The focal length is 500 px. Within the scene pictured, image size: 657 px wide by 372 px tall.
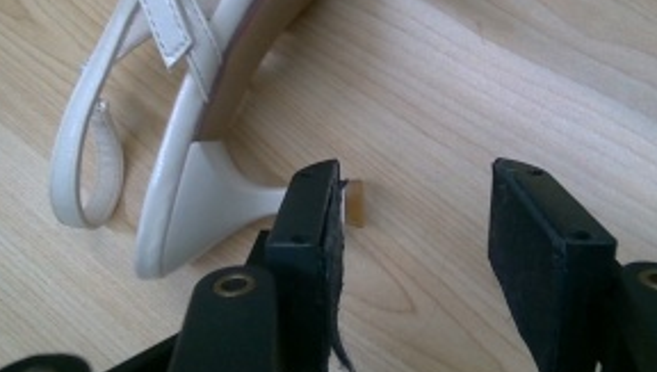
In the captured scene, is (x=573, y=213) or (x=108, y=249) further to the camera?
(x=108, y=249)

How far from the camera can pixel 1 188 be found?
0.671 feet

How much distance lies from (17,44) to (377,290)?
0.584 ft

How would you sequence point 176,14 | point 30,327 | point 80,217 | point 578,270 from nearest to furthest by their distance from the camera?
point 578,270 < point 176,14 < point 80,217 < point 30,327

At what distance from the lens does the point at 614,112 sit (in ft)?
0.57

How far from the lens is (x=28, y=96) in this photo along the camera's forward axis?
0.21 meters

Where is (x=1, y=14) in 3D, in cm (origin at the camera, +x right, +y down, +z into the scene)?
(-13.6, -7.2, 21.7)

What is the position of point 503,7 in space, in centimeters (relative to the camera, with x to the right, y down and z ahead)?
(6.8, -7.0, 18.6)

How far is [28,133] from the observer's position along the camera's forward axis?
20.7 cm

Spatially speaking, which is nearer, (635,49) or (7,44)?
(635,49)

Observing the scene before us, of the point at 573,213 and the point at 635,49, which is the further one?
the point at 635,49

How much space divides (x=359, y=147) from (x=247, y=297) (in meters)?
0.12

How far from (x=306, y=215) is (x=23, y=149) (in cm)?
16.9

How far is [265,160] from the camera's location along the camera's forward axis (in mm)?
190

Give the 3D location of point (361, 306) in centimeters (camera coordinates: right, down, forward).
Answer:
(1.2, 4.2, 17.7)

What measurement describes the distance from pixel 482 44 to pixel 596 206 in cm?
7.4

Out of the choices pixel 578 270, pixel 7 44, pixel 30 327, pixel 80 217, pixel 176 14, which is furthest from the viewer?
pixel 7 44

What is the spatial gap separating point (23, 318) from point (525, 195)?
18.8 centimetres

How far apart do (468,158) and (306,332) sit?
4.71 inches

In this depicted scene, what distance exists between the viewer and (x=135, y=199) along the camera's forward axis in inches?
7.69

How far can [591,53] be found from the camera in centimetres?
17.7

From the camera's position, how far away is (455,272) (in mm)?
173

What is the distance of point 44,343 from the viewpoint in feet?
0.63
